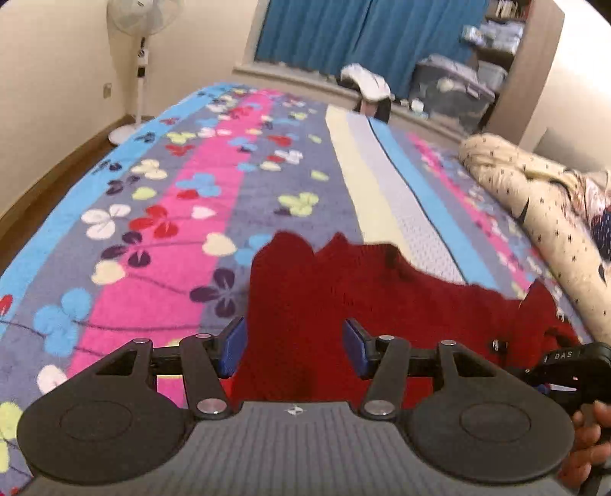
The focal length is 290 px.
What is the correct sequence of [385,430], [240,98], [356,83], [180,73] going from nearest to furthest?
[385,430]
[240,98]
[180,73]
[356,83]

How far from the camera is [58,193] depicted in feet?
3.30

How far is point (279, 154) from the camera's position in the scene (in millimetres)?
613

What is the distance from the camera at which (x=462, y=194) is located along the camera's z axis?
86.7 centimetres

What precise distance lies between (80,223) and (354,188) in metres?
0.51

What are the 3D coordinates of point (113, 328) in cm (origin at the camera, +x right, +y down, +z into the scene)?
(-17.1, 6.9, 21.9)

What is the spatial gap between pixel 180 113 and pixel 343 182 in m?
0.51

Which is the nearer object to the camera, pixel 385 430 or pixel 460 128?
pixel 385 430

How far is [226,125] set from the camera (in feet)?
2.23

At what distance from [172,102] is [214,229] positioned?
5.760ft

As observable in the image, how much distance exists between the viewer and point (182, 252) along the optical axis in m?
0.32

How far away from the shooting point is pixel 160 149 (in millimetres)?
499

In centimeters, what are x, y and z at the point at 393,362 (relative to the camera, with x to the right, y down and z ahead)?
(3.0, 3.4, 8.1)

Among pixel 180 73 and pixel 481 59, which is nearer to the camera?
pixel 180 73

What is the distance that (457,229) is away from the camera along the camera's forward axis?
1.979ft

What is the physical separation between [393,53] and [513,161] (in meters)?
1.67

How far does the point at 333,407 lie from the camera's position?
0.06m
